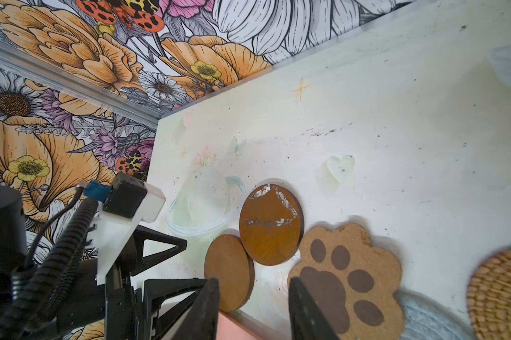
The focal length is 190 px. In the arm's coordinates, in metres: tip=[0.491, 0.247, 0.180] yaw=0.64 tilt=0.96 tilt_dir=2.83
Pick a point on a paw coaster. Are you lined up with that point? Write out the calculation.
Paw coaster: pixel (349, 273)
Where the gripper would land, going straight down: (347, 257)
Gap right in the image ≈ 0.000 m
Gap up in the image ≈ -0.015 m
Image right, in the arm's axes = (cos(yaw), sin(yaw)) = (cos(0.64), sin(0.64)) = (0.802, 0.597)
Image up, in the arm's axes = (-sin(yaw), cos(yaw)) = (-0.597, 0.802)
Move = gap right × image right + gap up × image up = 0.000 × (0.802, 0.597) + (-0.015) × (-0.597, 0.802) = (0.009, -0.012) m
Target = tip + move = (0.491, 0.247) + (0.009, -0.012) = (0.500, 0.235) m
Distance to move = √(0.009² + (-0.012)²) = 0.015 m
Lined up (within 0.02 m)? 0.015 < 0.02, so yes
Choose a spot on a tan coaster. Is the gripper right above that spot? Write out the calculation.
Tan coaster: pixel (229, 264)
Where the gripper would land, going straight down: (347, 257)
Gap right in the image ≈ -0.181 m
Gap up in the image ≈ -0.022 m
Image right, in the arm's axes = (cos(yaw), sin(yaw)) = (cos(0.64), sin(0.64)) = (0.802, 0.597)
Image up, in the arm's axes = (-sin(yaw), cos(yaw)) = (-0.597, 0.802)
Move = gap right × image right + gap up × image up = -0.181 × (0.802, 0.597) + (-0.022) × (-0.597, 0.802) = (-0.132, -0.126) m
Target = tip + move = (0.491, 0.247) + (-0.132, -0.126) = (0.359, 0.121) m
Distance to move = √((-0.132)² + (-0.126)²) = 0.182 m
Lined up (within 0.02 m)? 0.182 ≥ 0.02, so no
